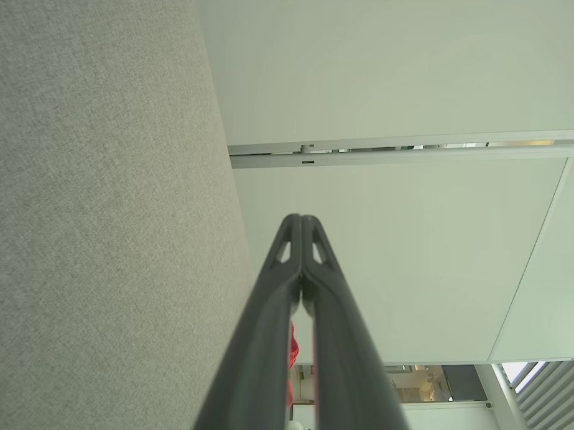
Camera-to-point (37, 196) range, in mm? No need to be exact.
Estimated at 150 millimetres.
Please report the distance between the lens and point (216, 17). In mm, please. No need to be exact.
Maybe 648 millimetres.
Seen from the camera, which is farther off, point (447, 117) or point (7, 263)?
Point (447, 117) is further.
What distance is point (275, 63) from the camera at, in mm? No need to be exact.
About 685 millimetres from the camera.
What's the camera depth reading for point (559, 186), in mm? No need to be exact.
Depth: 779 millimetres.
